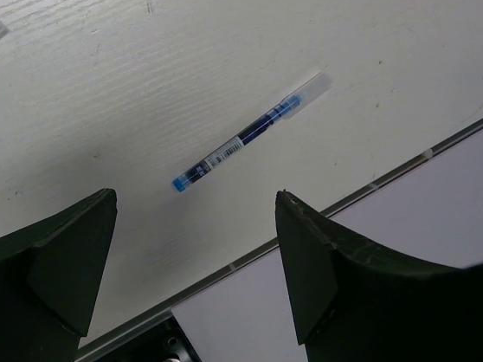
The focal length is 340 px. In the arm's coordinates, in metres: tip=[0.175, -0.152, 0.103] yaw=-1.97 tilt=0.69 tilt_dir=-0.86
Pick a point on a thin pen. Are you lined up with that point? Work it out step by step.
Thin pen: at (247, 132)
Spot straight below the gripper: (152, 148)
Error right in the picture: about 0.069 m
Error up in the picture: about 0.007 m
Picture right, in the arm's axes = (cos(yaw), sin(yaw)) = (cos(-1.97), sin(-1.97)) = (-0.389, -0.921)
Picture up, in the arm's axes = (-sin(yaw), cos(yaw)) = (0.921, -0.389)
Move = error right * picture right + error up * picture up = 0.069 * (-0.389, -0.921) + 0.007 * (0.921, -0.389) = (-0.020, -0.066) m
New position = tip + move = (0.175, -0.152) + (-0.020, -0.066) = (0.155, -0.218) m
Length of the move = sqrt((-0.020)^2 + (-0.066)^2) = 0.069 m
Lined up (within 0.02 m)? 0.069 >= 0.02, so no
